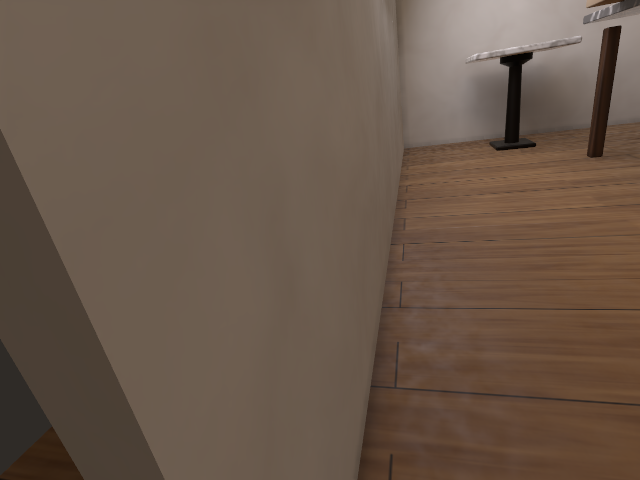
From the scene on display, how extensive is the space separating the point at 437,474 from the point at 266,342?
0.451 m

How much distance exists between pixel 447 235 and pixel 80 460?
131.6cm

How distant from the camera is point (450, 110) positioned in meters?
3.059

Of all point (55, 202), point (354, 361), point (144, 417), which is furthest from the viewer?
point (354, 361)

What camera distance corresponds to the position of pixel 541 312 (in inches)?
33.12

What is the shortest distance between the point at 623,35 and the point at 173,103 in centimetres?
364.7

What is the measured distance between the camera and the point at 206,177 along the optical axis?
0.626ft

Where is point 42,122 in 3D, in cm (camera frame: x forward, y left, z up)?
(10.8, 8.5, 3.6)

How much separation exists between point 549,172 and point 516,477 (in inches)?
71.24

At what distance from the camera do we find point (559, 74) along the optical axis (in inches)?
109.37

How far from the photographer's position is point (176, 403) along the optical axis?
0.160 metres

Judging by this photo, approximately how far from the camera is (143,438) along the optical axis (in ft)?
0.466

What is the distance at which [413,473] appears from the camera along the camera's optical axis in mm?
539

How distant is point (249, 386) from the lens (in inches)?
8.92

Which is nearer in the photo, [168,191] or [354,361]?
[168,191]

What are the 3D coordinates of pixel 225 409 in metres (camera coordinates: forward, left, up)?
(0.199, 0.053, -0.096)

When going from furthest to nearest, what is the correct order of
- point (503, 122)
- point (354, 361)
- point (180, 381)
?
point (503, 122) → point (354, 361) → point (180, 381)

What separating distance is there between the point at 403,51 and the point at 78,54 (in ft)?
10.901

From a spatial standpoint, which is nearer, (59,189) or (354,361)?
(59,189)

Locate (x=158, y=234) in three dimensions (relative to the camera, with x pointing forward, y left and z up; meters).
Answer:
(0.154, 0.071, 0.002)

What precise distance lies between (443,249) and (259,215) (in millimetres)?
1086

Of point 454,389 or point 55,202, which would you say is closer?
point 55,202

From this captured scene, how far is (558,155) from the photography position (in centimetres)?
218.9
